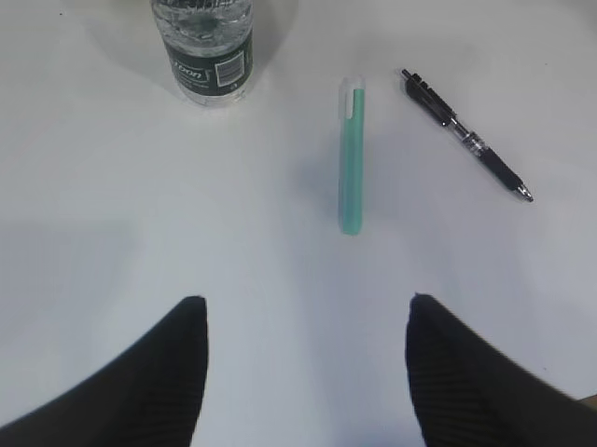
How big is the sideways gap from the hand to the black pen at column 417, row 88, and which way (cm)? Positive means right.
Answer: 9.2
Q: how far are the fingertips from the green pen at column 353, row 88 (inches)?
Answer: 11.5
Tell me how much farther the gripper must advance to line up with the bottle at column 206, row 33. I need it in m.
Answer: 0.181
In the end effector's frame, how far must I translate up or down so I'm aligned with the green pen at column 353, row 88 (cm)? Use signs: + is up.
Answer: 3.0
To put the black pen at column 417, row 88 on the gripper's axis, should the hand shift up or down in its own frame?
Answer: up
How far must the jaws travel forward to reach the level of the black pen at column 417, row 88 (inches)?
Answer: 11.2
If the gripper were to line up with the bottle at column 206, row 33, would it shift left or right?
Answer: left
